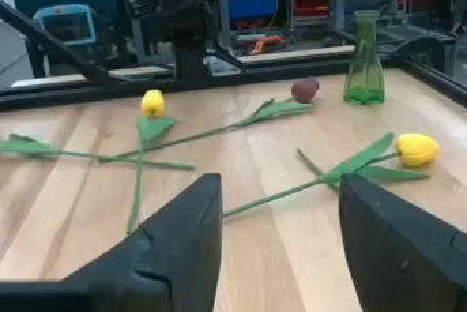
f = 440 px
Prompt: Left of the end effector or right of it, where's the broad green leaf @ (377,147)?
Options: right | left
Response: right

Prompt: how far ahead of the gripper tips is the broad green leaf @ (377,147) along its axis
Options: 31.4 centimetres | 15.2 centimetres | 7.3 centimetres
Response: 31.4 centimetres

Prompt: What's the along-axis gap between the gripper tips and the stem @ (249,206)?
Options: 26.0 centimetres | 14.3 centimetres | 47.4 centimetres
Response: 26.0 centimetres

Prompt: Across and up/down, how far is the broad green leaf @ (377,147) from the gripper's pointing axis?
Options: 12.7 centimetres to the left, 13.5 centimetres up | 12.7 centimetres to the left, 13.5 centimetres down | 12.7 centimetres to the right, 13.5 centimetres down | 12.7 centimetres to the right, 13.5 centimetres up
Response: 12.7 centimetres to the right, 13.5 centimetres down

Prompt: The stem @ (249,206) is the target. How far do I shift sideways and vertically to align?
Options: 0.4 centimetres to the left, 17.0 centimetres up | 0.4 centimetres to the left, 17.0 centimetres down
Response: 0.4 centimetres to the left, 17.0 centimetres down

